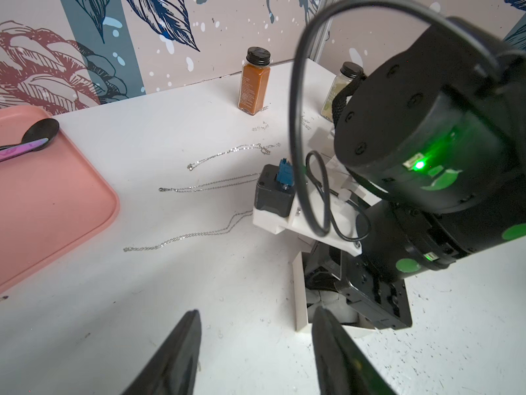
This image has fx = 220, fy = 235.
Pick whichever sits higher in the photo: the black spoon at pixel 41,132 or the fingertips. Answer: The black spoon at pixel 41,132
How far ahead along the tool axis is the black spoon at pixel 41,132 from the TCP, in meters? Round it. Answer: 0.25
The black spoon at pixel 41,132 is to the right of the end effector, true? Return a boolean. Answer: False
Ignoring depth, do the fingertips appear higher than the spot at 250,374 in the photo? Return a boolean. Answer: True
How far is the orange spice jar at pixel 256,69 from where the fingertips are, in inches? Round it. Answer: 16
